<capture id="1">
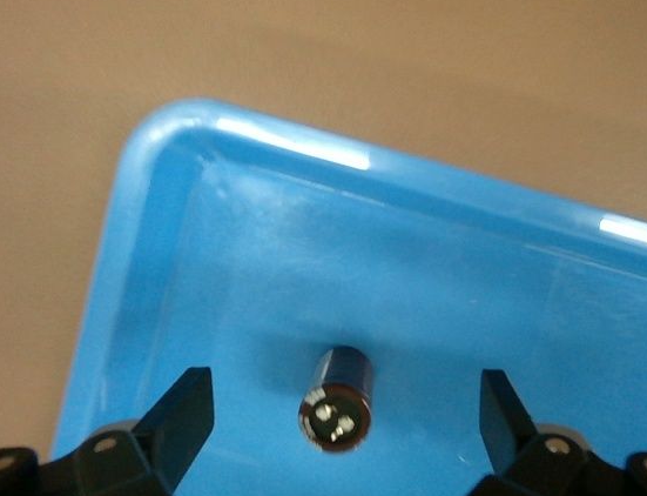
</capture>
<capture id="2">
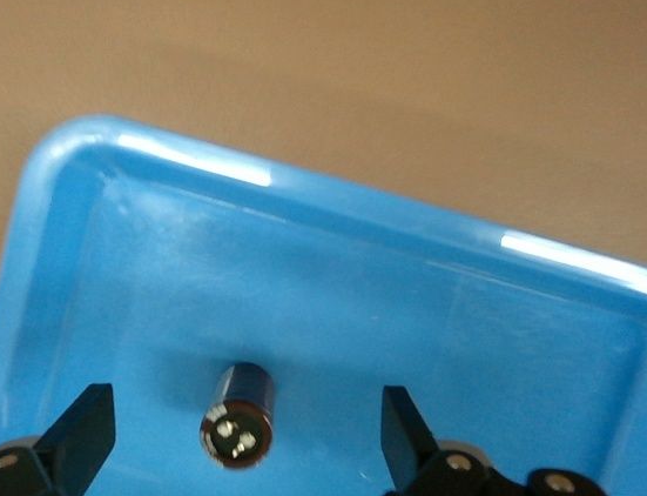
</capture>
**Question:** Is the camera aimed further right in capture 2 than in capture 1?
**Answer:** yes

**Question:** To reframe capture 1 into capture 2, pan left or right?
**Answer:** right

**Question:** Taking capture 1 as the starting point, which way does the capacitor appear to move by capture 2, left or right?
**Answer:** left

